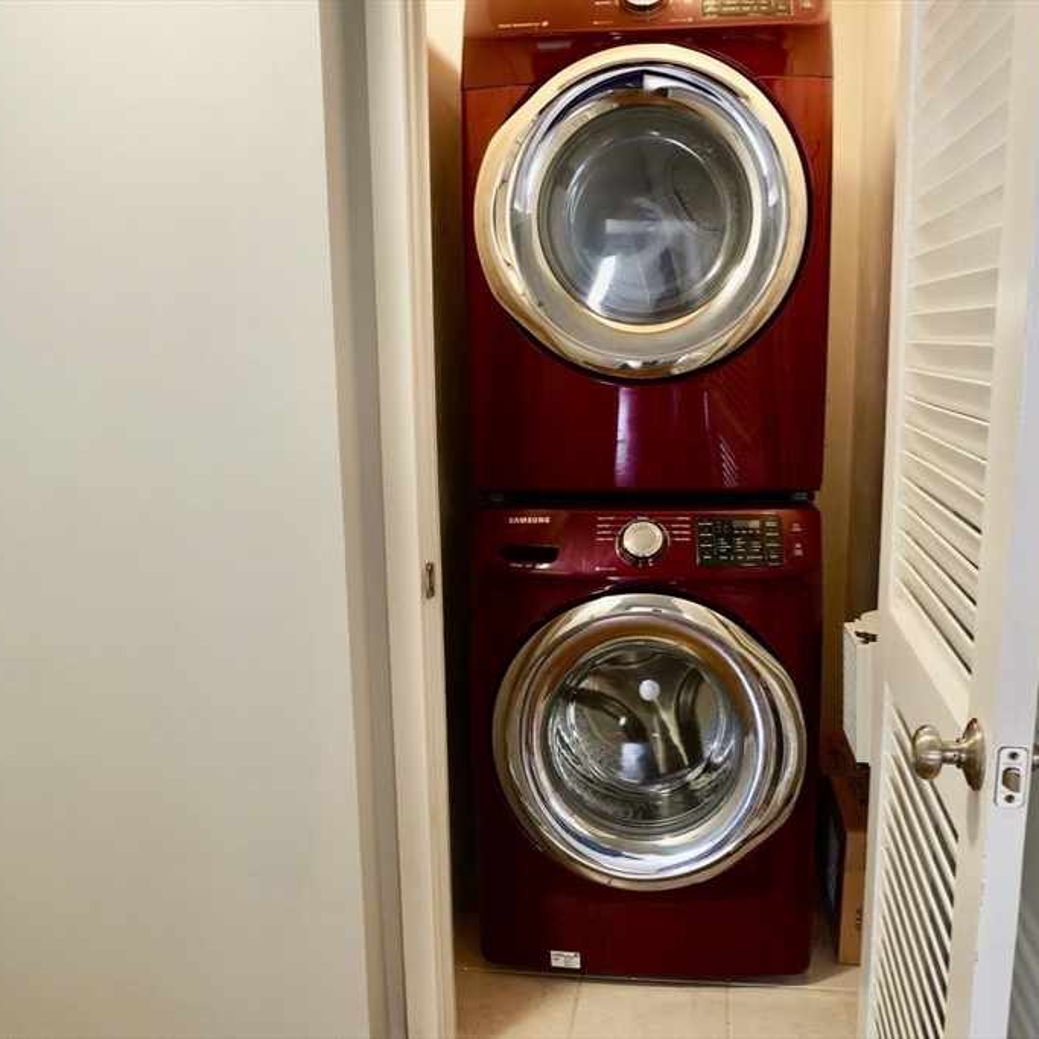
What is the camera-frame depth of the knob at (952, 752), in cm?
100.2
